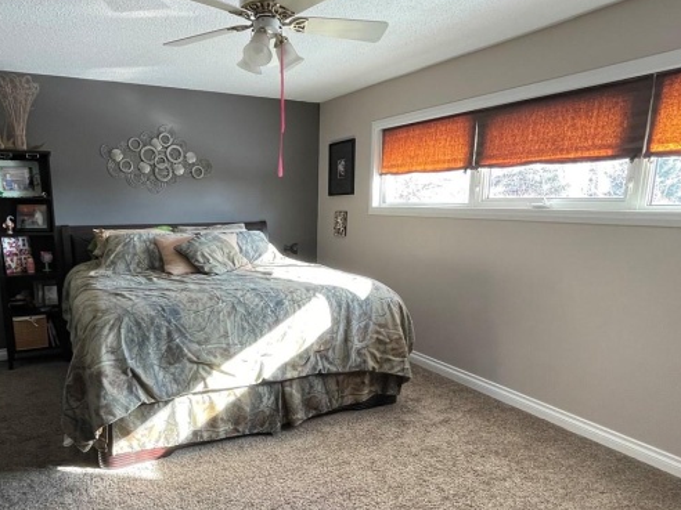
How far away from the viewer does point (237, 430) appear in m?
2.45

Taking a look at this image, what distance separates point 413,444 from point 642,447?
43.9 inches

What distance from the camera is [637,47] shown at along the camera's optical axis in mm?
2622

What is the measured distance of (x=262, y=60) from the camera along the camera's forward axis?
91.3 inches

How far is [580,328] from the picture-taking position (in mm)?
2840

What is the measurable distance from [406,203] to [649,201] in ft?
5.67

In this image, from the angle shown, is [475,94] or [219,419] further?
[475,94]

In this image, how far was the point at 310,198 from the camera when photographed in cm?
499

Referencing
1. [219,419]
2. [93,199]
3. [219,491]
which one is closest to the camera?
[219,491]

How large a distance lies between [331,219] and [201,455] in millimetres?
2947

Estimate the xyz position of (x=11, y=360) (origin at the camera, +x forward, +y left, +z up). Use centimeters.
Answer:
(329, 254, -81)

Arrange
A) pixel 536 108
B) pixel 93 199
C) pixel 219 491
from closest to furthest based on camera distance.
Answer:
pixel 219 491, pixel 536 108, pixel 93 199

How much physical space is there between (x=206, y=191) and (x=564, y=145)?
284cm

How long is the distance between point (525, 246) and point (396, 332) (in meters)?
0.93

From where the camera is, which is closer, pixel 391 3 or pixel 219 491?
pixel 219 491

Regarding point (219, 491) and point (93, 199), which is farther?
point (93, 199)

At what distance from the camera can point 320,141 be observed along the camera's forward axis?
16.3ft

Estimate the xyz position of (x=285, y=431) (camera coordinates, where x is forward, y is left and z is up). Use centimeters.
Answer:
(261, 32, -100)

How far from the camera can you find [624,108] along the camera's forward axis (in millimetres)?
2711

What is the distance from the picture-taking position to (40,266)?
355cm

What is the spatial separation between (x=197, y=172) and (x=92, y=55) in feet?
4.38

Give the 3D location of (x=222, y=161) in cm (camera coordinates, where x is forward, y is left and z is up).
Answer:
(440, 113, 87)

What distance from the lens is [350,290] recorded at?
9.39 ft
